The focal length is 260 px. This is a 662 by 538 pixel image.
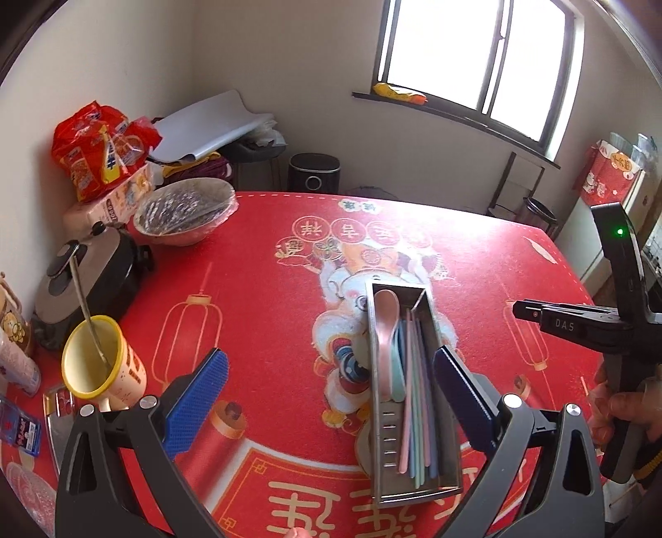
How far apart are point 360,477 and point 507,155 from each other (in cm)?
170.4

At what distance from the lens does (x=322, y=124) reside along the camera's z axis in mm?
1064

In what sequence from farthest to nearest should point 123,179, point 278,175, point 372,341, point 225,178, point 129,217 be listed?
point 278,175
point 225,178
point 129,217
point 123,179
point 372,341

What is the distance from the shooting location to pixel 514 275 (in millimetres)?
466

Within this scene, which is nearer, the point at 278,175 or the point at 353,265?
the point at 353,265

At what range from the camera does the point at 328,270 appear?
1.353ft

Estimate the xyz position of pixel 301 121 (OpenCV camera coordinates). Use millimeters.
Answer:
(-132, -729, 1044)

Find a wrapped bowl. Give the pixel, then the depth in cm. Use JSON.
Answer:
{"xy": [186, 211], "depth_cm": 37.9}

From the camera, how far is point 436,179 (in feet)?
4.23

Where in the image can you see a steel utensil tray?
[383, 464]

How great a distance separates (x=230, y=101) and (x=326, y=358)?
111.6cm

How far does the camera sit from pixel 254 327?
1.061 ft

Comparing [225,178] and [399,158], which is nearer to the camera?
[225,178]

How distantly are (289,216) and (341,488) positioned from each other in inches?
18.57

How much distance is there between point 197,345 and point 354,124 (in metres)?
1.16

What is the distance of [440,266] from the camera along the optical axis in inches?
17.83

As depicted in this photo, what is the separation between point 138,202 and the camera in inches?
19.12

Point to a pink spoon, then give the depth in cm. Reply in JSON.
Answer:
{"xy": [386, 331], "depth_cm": 30.7}

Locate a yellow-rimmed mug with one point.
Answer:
(100, 366)

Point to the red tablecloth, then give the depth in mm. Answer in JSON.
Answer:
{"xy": [269, 311], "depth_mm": 345}

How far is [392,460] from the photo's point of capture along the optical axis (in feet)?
0.72

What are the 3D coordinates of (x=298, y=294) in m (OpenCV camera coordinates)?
(-0.044, 0.028, 0.372)
